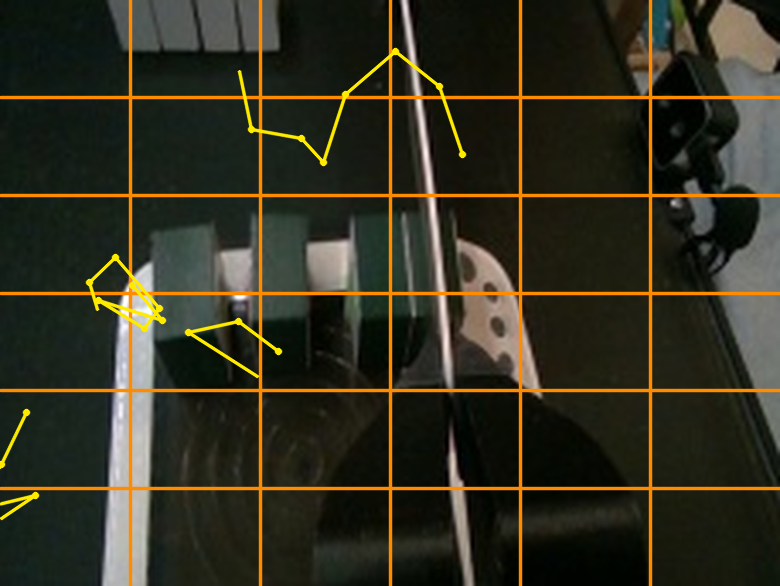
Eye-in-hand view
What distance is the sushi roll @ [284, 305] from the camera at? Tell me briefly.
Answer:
7.8 inches.
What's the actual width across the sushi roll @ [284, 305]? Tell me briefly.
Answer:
Close to 0.8 inches.
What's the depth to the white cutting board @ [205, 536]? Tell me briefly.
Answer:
Depth: 7.8 inches.
